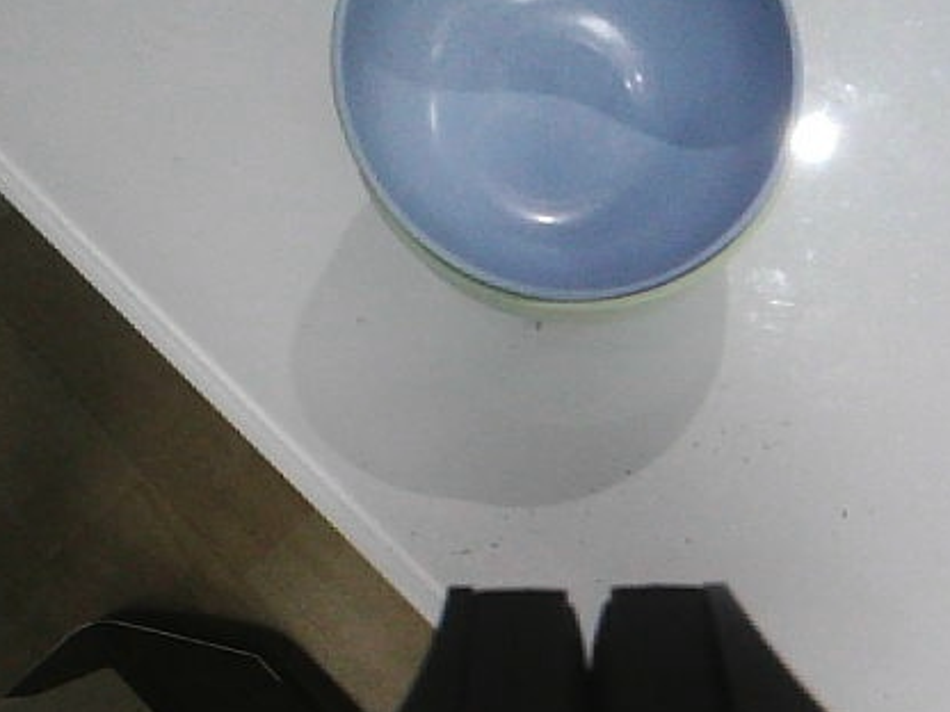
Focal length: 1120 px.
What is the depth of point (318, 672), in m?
1.017
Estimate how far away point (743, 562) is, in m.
0.352
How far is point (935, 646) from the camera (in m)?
0.344
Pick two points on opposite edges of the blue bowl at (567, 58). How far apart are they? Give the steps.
True size ≈ 13.5 cm
Edge pixels: (334, 74), (795, 74)
Apparent size = 795 - 334 = 461 px
